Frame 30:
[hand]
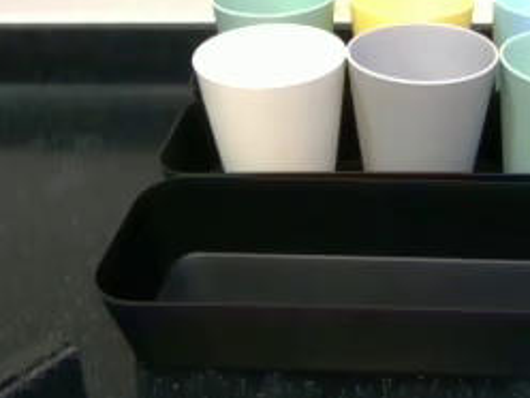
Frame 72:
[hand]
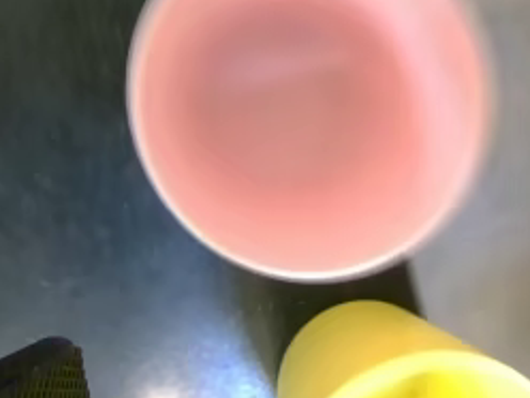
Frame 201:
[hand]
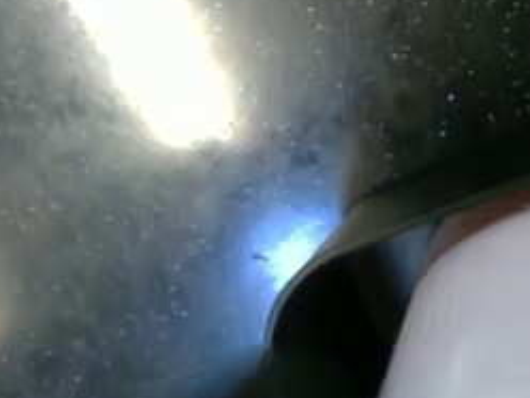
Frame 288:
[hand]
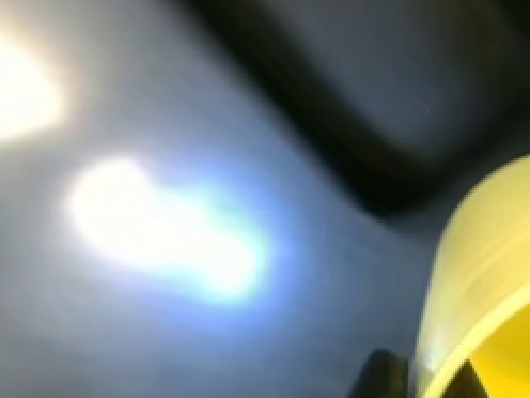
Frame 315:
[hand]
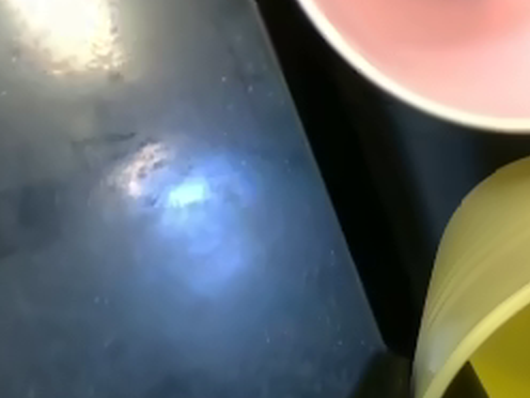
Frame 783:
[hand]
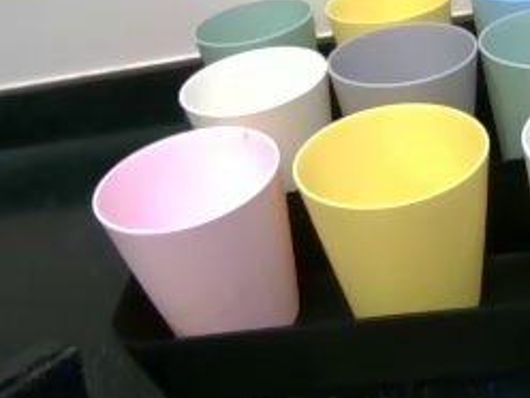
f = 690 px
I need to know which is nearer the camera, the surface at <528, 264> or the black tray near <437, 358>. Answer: The black tray near <437, 358> sits closer.
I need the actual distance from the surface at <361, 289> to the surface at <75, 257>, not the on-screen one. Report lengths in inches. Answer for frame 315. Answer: Roughly 3.2 inches.
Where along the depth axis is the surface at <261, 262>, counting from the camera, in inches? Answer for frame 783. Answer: That's 11.7 inches.
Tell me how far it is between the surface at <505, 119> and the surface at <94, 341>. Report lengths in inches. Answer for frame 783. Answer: approx 9.3 inches
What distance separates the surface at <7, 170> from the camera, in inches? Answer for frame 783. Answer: Around 21.9 inches.
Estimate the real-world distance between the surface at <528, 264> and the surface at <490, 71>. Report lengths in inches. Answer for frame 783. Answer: About 3.9 inches, straight-line.
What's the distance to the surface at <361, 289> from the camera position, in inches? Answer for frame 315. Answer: The camera is 8.1 inches from the surface at <361, 289>.
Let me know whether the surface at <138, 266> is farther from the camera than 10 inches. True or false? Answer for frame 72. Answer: False
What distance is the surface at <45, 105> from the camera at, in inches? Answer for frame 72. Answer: It's roughly 8.1 inches from the lens.
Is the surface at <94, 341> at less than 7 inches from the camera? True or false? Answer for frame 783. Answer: False
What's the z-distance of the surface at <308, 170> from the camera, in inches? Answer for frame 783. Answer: Estimated at 11.4 inches.
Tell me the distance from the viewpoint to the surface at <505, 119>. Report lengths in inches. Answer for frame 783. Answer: Its depth is about 13.7 inches.
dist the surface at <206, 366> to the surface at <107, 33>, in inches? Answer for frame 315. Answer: ~4.0 inches
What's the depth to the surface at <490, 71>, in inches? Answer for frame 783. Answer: Depth: 13.4 inches.
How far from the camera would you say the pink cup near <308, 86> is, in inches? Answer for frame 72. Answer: Somewhere near 8.4 inches.
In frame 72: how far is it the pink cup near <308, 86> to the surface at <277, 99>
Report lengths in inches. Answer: I'd say 0.4 inches.
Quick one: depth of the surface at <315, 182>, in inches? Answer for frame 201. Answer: Depth: 5.7 inches.
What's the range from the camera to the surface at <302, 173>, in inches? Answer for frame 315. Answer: Somewhere near 7.7 inches.
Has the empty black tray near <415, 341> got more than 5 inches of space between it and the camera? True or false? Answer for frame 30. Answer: True
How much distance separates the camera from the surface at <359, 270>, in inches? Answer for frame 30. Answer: Depth: 13.4 inches.
